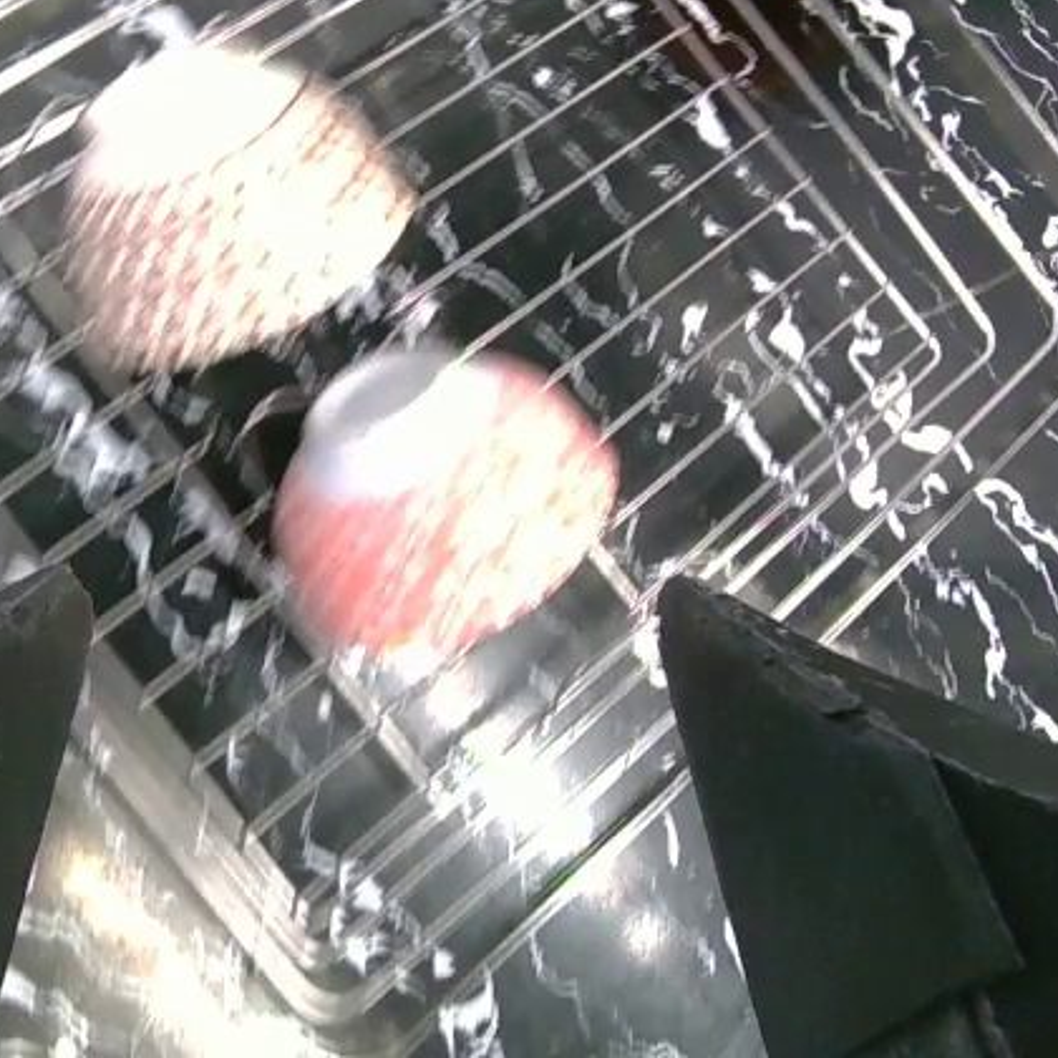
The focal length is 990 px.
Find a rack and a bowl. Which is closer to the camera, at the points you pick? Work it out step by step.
Rack: pixel (641, 175), depth: about 45.4 cm
Bowl: pixel (238, 200), depth: about 27.3 cm
Comparison: 27.3 < 45.4
Closer to the camera: bowl
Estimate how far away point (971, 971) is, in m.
0.072
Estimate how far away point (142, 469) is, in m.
0.384
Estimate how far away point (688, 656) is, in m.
0.137
